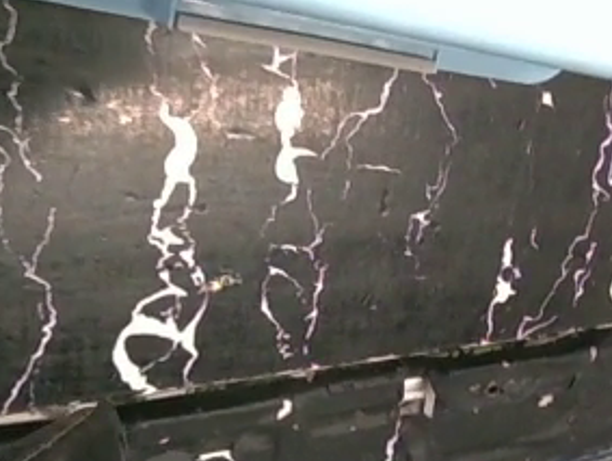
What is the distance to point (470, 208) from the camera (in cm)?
29.7

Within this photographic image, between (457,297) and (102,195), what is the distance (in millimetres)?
136

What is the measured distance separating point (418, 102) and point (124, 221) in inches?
3.86

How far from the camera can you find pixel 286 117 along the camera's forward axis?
0.833 ft

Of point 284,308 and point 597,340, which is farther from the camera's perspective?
point 597,340

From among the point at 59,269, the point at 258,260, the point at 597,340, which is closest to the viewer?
the point at 59,269

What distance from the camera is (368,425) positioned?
1.047 feet

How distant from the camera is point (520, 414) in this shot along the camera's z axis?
0.36 meters

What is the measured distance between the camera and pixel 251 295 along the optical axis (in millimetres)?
272

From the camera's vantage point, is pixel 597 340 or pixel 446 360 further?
pixel 597 340

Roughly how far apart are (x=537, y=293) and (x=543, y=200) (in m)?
0.04

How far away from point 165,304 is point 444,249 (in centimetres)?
10.1

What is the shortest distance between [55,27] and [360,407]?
0.560 ft

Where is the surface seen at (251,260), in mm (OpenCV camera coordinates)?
(-16, 10, 267)

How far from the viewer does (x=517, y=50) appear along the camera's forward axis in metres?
0.18

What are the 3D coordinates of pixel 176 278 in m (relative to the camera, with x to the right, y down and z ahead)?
(-0.038, 0.015, 0.258)

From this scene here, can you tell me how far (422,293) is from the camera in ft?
0.99

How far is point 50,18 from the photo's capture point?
0.22 m

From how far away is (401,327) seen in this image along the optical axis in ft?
1.00

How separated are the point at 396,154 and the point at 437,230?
0.115 feet

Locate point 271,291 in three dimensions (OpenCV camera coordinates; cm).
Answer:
(-1.1, 2.0, 27.5)

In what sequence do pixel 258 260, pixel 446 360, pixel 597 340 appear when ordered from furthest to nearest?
1. pixel 597 340
2. pixel 446 360
3. pixel 258 260

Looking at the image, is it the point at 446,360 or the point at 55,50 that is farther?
the point at 446,360
